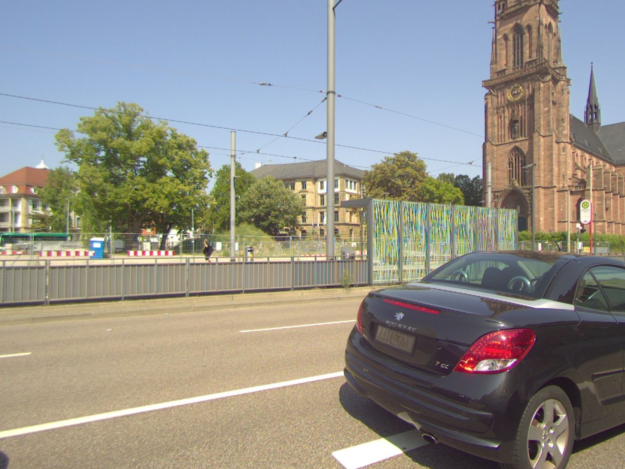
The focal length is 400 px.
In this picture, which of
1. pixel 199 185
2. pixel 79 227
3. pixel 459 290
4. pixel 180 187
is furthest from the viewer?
pixel 199 185

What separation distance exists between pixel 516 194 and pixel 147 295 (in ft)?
260

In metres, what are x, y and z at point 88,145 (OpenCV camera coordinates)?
(-30.22, -11.49, 56.15)

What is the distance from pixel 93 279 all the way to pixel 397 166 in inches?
2784

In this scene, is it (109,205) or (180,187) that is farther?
(180,187)

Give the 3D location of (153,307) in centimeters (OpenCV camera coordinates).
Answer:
(-355, 158, 924)

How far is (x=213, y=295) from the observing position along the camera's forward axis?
10.3 meters

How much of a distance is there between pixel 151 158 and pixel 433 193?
46.7 metres

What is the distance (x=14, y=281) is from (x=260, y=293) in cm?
528

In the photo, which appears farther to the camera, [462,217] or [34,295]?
[462,217]

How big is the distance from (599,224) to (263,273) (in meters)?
82.4

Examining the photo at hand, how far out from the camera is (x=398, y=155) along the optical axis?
7742cm

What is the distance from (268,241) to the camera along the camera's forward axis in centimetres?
7422

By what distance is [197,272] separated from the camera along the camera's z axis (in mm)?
10262

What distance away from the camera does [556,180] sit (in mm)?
75144

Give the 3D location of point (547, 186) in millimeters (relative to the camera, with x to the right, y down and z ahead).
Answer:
(42188, -8320, 70210)

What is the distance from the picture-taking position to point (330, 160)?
12.1 metres

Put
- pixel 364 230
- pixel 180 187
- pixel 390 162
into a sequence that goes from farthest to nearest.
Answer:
pixel 390 162 > pixel 180 187 > pixel 364 230

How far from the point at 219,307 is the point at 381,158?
229ft

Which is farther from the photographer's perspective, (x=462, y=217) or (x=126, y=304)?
(x=462, y=217)

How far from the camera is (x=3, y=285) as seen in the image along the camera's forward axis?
8.50 meters

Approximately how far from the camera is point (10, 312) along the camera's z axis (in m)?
8.29

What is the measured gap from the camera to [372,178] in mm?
79044
